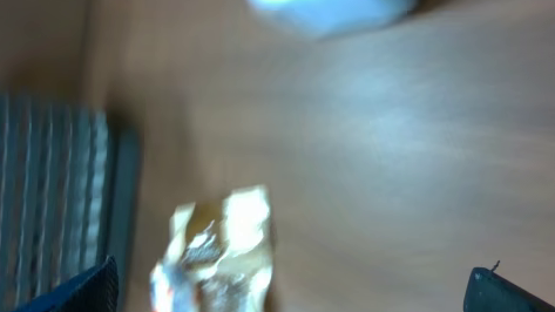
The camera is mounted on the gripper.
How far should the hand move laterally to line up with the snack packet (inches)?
Measured left/right from the fingertips, the snack packet sits 2.7 in to the left.

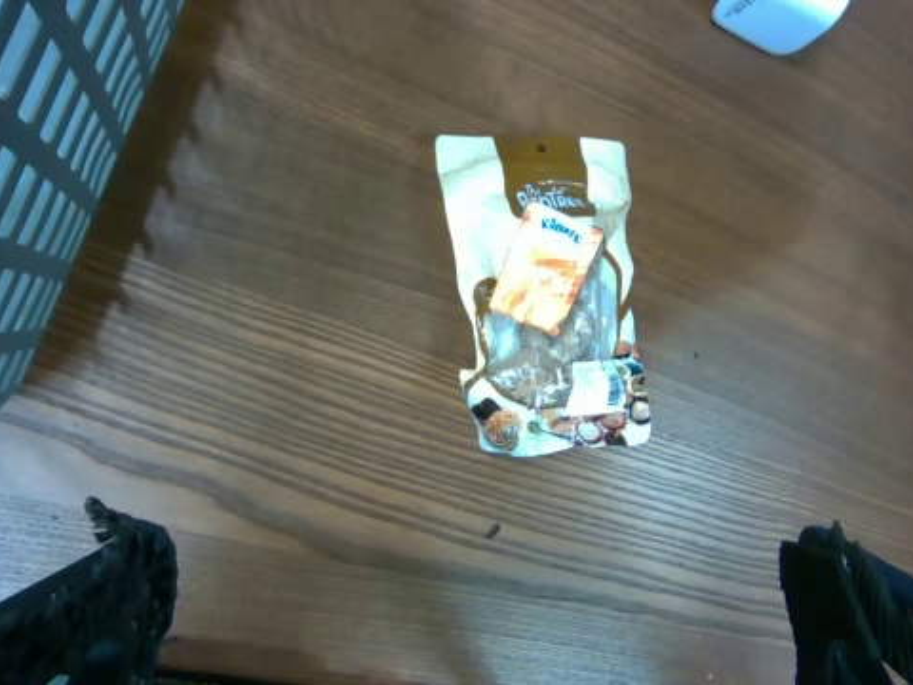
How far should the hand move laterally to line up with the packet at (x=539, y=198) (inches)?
Measured left/right from the fingertips, the packet at (x=539, y=198) sits 1.5 in to the right.

